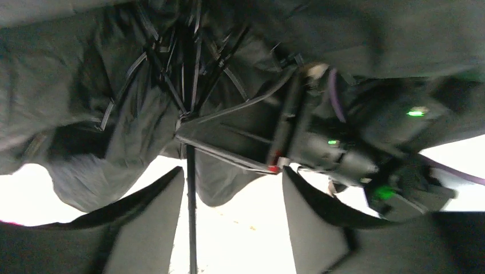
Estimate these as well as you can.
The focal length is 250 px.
Distance the end effector must still advance to draw level with the black shaft at (x=191, y=149) (inches)? Digits only. Answer: 2.2
Is the black shaft at (x=191, y=149) rightward of where the gripper currently is? Answer: No
